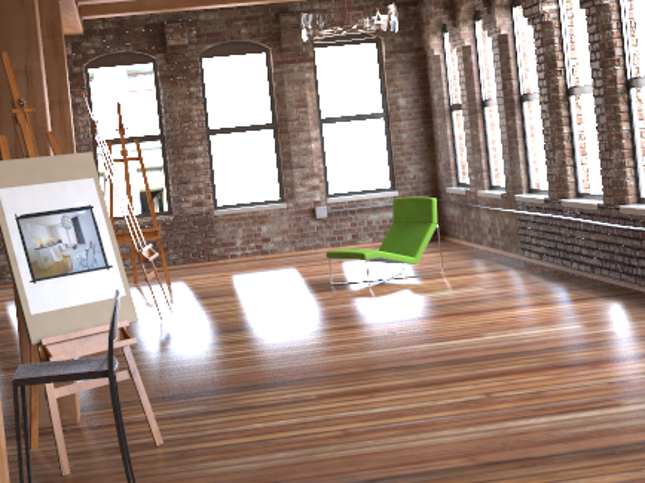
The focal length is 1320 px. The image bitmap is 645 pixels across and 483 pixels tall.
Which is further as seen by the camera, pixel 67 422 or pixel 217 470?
pixel 67 422

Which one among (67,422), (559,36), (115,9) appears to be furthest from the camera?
(115,9)

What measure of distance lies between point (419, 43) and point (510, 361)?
31.2 ft

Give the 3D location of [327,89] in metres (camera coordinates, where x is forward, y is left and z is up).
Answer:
(17.31, -0.07, 2.00)

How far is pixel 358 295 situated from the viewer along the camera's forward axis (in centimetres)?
1239

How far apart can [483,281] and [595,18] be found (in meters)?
2.75

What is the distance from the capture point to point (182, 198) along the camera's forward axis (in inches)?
666

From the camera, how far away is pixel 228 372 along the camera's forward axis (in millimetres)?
8942

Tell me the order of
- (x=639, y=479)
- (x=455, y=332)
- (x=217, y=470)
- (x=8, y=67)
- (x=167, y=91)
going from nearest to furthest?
(x=639, y=479) → (x=217, y=470) → (x=8, y=67) → (x=455, y=332) → (x=167, y=91)

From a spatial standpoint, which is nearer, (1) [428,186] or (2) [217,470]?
(2) [217,470]

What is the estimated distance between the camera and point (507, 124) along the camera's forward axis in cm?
1404

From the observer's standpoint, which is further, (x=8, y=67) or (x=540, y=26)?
(x=540, y=26)

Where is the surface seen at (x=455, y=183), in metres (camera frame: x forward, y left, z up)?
(16.93, -1.71, 0.75)

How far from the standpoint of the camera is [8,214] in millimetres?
6631

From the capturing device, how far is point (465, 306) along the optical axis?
35.8 feet

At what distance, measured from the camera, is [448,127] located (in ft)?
55.3

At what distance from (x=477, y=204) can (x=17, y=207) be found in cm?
949

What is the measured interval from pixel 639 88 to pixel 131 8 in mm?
6370

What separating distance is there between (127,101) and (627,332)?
948 cm

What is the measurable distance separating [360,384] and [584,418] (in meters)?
1.80

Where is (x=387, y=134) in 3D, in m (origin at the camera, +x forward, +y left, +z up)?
(17.42, -0.86, 1.42)

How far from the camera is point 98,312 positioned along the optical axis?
22.5ft

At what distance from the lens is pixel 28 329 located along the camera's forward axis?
257 inches
